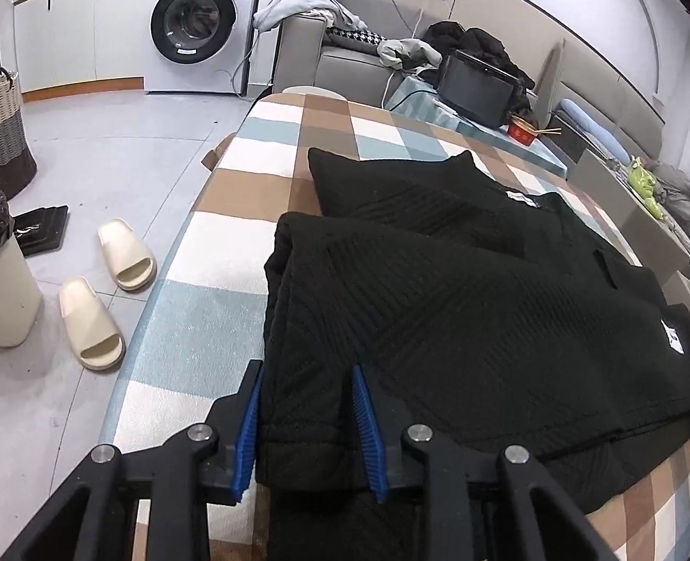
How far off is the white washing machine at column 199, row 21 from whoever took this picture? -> 137.3 cm
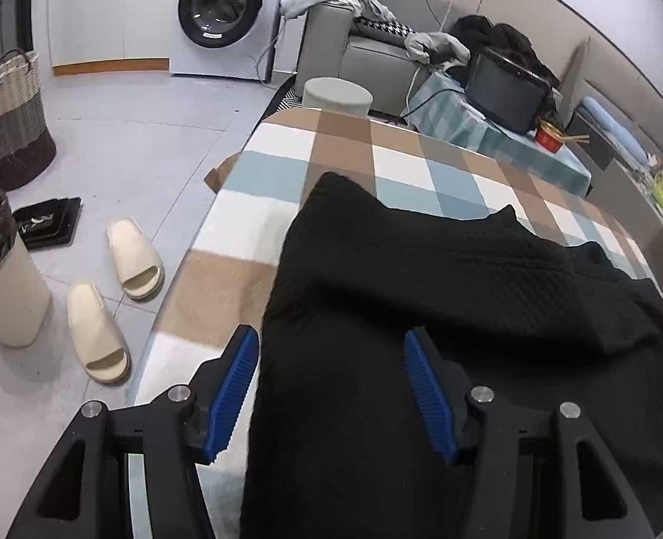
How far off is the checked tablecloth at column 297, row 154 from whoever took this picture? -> 32.6 cm
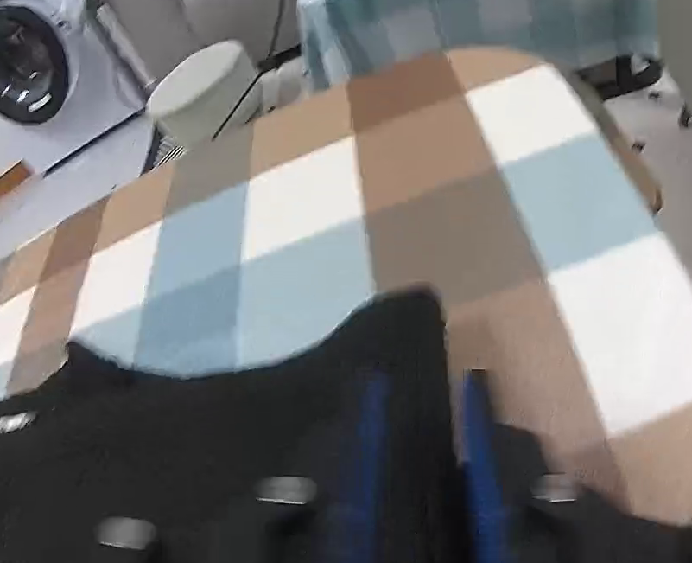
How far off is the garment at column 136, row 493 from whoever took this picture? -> 20.1 cm
